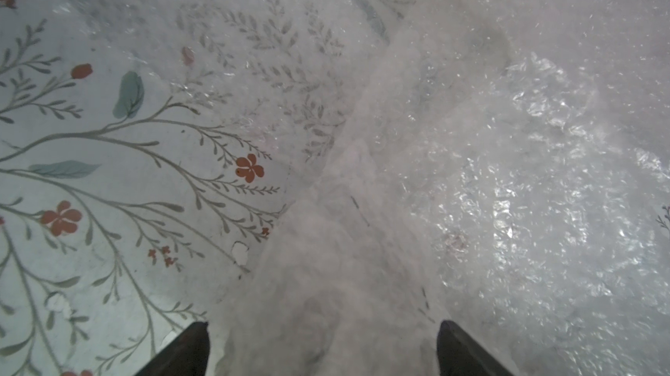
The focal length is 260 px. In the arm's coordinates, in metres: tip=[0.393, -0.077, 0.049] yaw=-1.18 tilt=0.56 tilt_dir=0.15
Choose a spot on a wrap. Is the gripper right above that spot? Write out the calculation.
Wrap: at (538, 200)
Going straight down, the gripper lands at: (320, 296)
Gap right in the image ≈ 0.133 m
Gap up in the image ≈ 0.047 m
Image right, in the arm's axes = (cos(yaw), sin(yaw)) = (cos(-1.18), sin(-1.18)) = (0.381, -0.925)
Image up, in the arm's axes = (-sin(yaw), cos(yaw)) = (0.925, 0.381)
Move = gap right · image right + gap up · image up = 0.133 · (0.381, -0.925) + 0.047 · (0.925, 0.381) = (0.094, -0.105) m
Goal = tip + move = (0.393, -0.077) + (0.094, -0.105) = (0.487, -0.182) m
Distance to move = √(0.094² + (-0.105)²) = 0.141 m
Lined up (within 0.02 m)? 0.141 ≥ 0.02, so no
